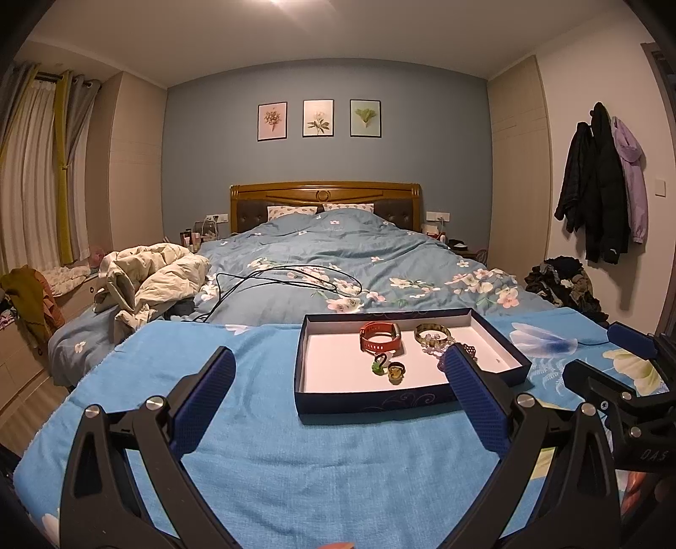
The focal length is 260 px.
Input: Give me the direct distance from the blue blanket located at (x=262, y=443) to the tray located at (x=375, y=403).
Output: That's roughly 0.12m.
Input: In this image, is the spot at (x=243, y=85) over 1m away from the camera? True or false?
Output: true
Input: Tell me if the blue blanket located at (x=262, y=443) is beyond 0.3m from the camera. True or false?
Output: false
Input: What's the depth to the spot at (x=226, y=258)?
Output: It's roughly 1.23m from the lens.
